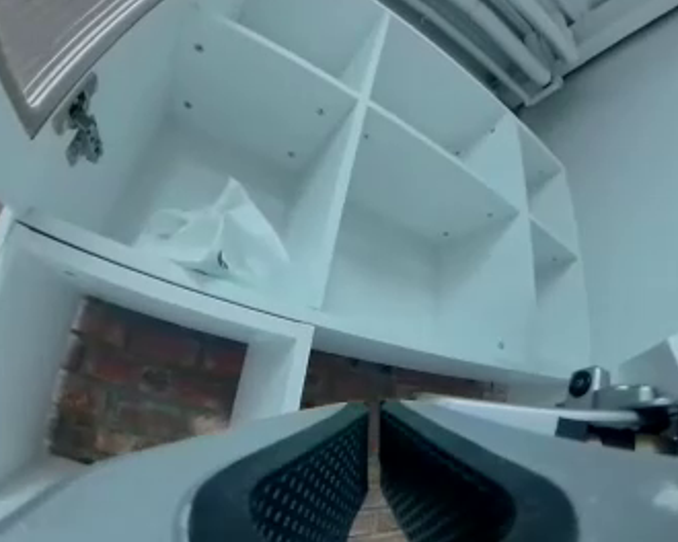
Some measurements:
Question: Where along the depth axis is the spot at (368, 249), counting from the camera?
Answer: It's 65.4 centimeters away.

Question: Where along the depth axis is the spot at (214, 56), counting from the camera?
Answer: It's 37.6 centimeters away.

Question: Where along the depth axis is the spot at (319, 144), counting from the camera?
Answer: It's 51.0 centimeters away.

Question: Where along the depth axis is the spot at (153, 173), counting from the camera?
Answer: It's 48.0 centimeters away.

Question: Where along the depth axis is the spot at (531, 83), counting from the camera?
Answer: It's 110.9 centimeters away.

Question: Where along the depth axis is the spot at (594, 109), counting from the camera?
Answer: It's 99.5 centimeters away.

